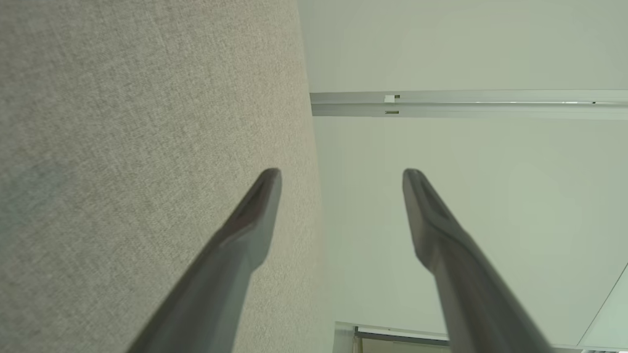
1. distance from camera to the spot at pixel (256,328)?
About 0.269 meters
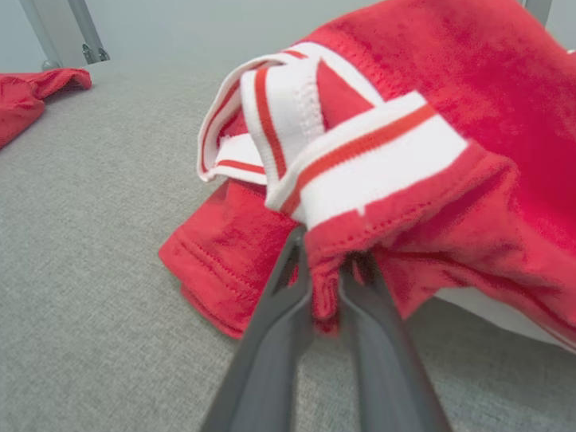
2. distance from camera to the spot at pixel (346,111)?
About 0.094 meters
